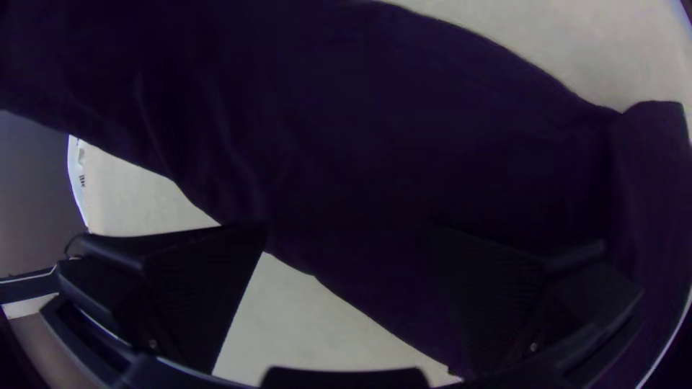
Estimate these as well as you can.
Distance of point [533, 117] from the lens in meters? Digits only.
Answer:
0.093
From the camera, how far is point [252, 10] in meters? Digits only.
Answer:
0.140
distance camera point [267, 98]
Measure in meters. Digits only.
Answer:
0.135
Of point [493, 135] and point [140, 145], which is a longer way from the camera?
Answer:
point [140, 145]
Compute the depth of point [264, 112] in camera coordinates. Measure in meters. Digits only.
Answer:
0.135
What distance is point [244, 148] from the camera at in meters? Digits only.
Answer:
0.139
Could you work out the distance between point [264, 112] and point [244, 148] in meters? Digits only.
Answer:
0.025
